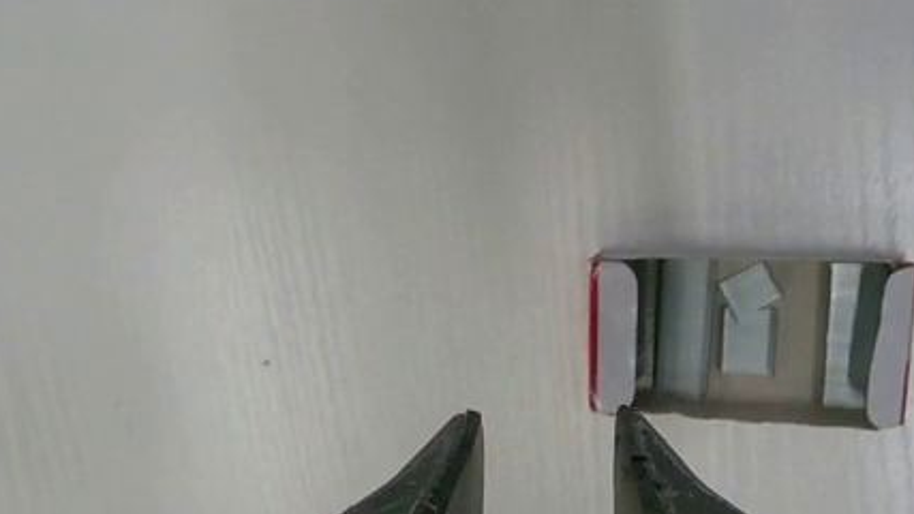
(1) Need to know how long the box @ (666, 313) is before moving on.
Solution: Looks like 7.3 cm.
(2) Report the depth value at the box @ (666, 313).
Solution: The depth is 19.8 cm.
(3) Find the true width of the box @ (666, 313).
Solution: It's about 3.9 cm across.
